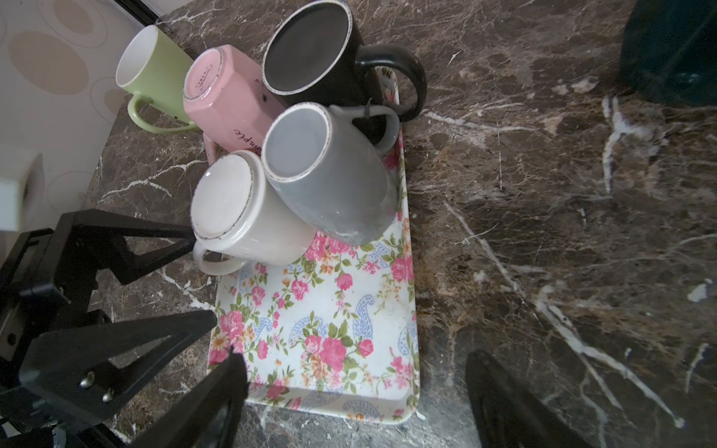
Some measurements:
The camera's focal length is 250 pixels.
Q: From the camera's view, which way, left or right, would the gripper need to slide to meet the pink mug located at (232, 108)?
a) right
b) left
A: b) left
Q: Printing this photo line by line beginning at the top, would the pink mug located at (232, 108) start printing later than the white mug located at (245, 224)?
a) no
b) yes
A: a) no
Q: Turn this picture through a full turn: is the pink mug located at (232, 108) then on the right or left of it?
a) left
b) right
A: a) left
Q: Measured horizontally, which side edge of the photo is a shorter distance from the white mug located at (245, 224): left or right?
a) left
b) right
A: a) left
